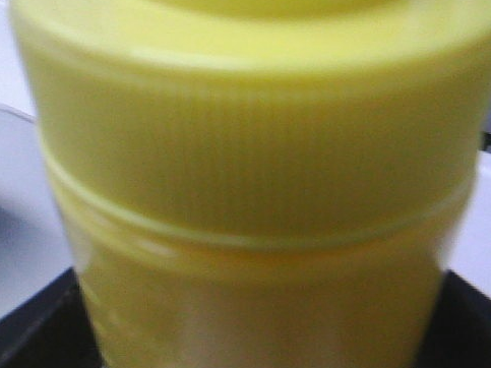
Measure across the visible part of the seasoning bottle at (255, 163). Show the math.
Real size ≈ 15.1 cm
Opposite edges: (46, 163), (475, 163)
Apparent size = 475 - 46 = 429 px
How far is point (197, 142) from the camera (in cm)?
11.1
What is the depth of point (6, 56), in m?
0.406
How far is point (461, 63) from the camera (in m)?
0.184
